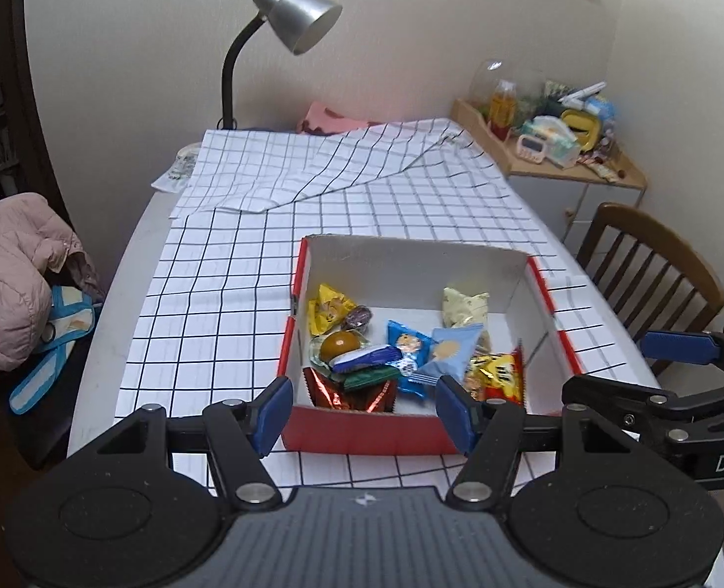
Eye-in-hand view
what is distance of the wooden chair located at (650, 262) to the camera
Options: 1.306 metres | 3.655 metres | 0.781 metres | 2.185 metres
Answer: 0.781 metres
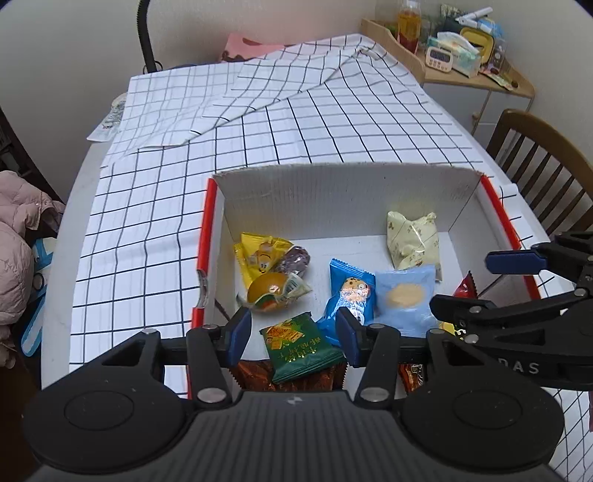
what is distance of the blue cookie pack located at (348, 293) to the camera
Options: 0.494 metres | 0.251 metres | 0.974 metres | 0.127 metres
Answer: 0.251 metres
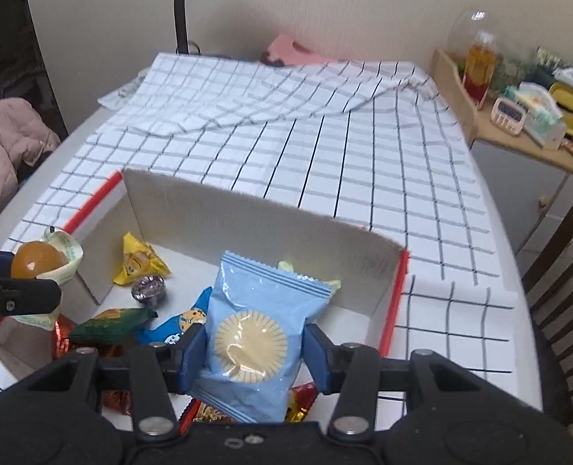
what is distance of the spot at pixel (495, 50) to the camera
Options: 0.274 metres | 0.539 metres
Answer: 0.539 metres
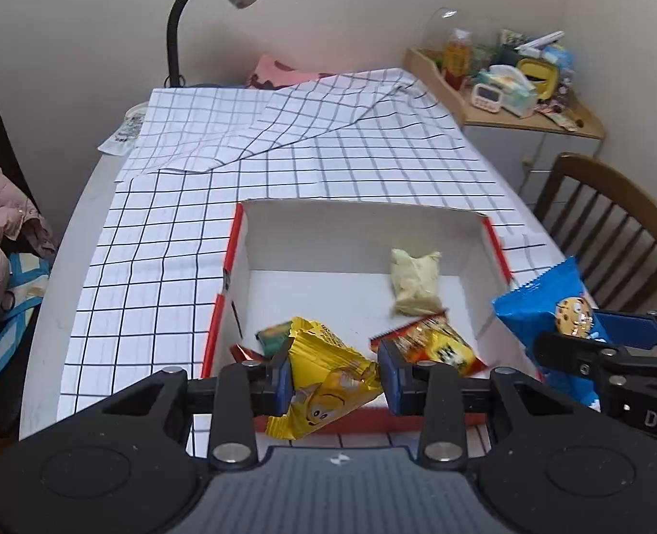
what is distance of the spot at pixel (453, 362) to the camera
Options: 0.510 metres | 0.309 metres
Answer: 0.309 metres
